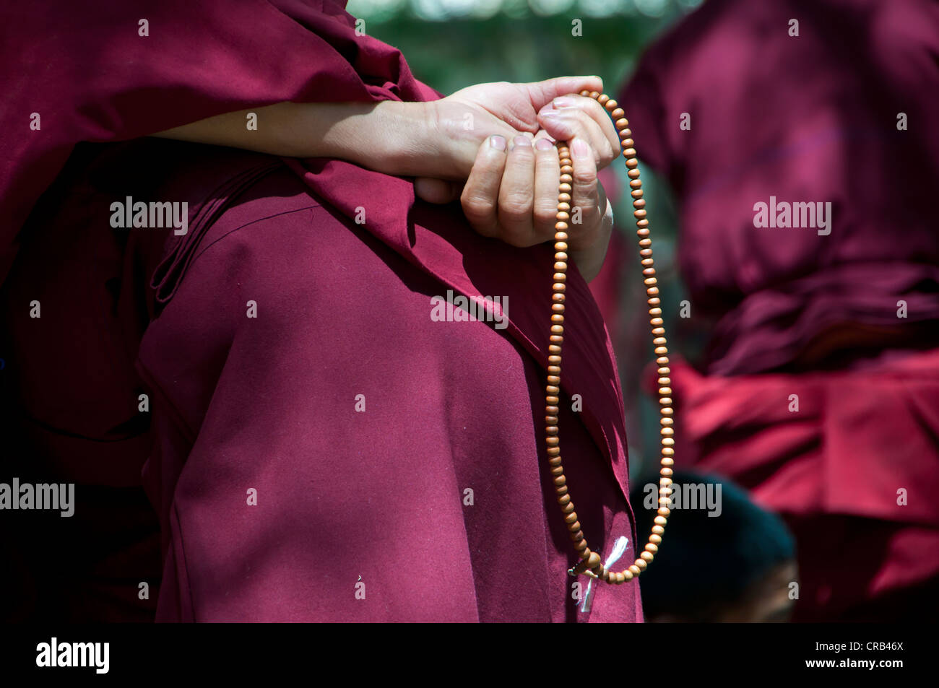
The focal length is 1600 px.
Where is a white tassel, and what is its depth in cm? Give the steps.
Pixel: (606, 565)
Edges: (581, 610), (625, 537)
Apparent size = √((625 - 581)² + (610 - 537)²) = 85 px
True size ≈ 4.6 cm
Depth = focal length · true size / apparent size = 1600 · 4.6 / 85 = 86.6 cm
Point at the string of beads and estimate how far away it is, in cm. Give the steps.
Pixel: (556, 343)
Edges: (601, 94), (609, 579)
Apparent size = √((609 - 601)² + (579 - 94)²) = 485 px
True size ≈ 25.4 cm
Depth = focal length · true size / apparent size = 1600 · 25.4 / 485 = 83.8 cm
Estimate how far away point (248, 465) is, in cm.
77.9
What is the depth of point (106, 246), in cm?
83.8
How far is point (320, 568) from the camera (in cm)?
76.4
